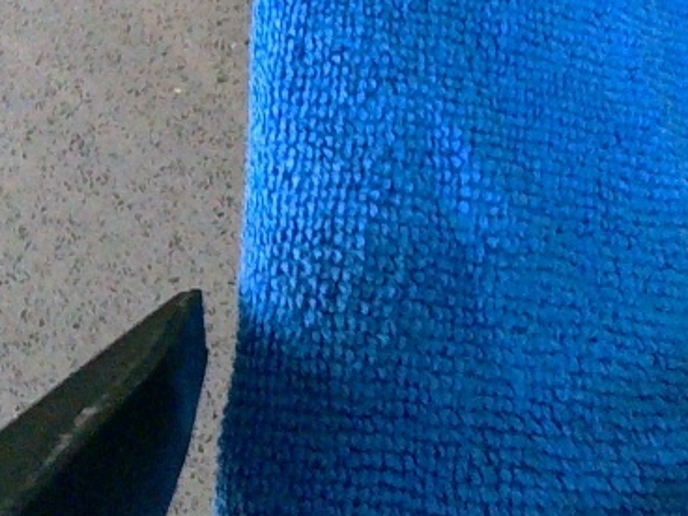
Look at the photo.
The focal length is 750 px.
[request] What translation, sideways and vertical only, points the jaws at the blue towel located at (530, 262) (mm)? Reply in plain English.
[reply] Getting the TCP in line with the blue towel takes 4 millimetres to the right and 11 millimetres up.
